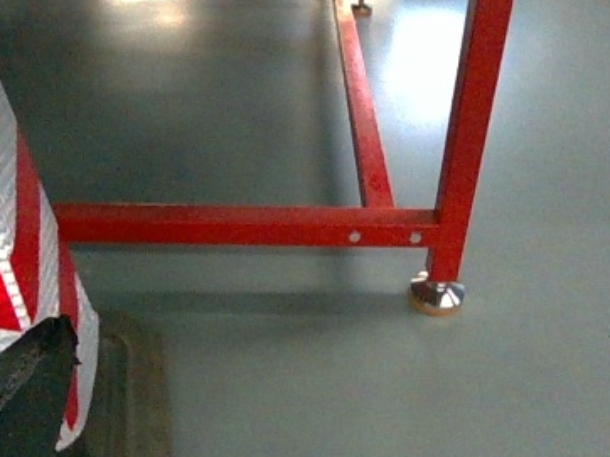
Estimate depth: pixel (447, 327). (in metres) roughly 0.960 metres
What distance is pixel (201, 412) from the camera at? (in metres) roughly 0.828 metres
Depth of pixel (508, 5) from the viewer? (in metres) roughly 0.729 metres
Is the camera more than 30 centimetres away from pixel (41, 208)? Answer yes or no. yes
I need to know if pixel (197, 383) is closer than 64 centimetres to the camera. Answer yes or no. no
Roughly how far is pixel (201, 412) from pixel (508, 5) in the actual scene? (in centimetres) roughly 58.4 centimetres
